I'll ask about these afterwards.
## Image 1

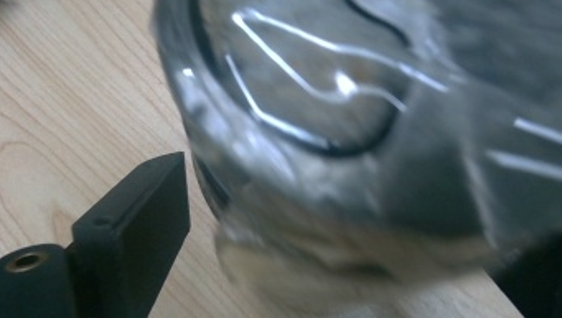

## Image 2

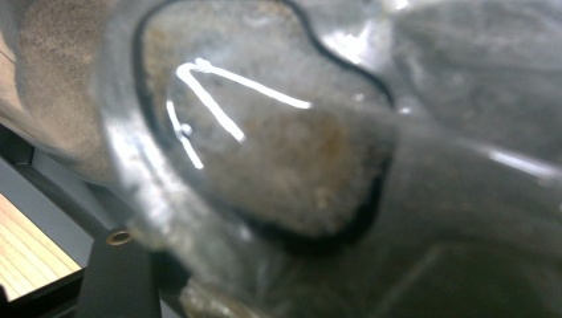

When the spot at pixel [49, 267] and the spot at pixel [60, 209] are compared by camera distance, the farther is the spot at pixel [49, 267].
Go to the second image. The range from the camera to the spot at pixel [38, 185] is 4 inches.
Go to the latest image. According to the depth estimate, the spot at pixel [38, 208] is 5 inches from the camera.
